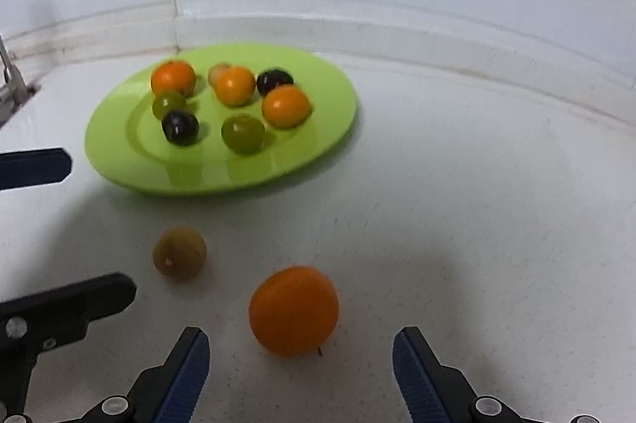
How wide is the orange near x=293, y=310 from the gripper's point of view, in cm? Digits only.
3.9
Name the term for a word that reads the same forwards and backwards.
A palindrome
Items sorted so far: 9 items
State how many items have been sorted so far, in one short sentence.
9 items have been sorted so far.
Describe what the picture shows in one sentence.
A gripper reaches toward an orange fruit and a small brown round item on a white surface, with a green plate of small orange, green and dark round fruits behind them.
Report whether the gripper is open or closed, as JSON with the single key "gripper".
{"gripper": "open"}
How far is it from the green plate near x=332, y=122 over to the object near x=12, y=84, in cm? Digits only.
42.2
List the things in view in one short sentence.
There is a green plate with orange, green, dark and brownish round fruits, an orange fruit and a small brown round item on a white surface, and parts of a black gripper.
